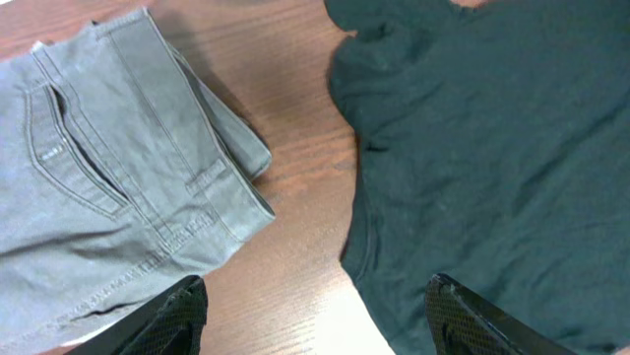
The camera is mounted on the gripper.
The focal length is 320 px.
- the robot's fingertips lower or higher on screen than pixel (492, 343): Higher
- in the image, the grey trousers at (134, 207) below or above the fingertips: Above
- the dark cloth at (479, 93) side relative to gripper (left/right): Right
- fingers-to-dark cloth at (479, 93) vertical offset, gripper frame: 0.3 cm up
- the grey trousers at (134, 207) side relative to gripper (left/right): Left
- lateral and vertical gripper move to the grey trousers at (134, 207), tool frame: 15.1 cm left and 6.6 cm down
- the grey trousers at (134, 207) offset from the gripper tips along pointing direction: 15.4 cm
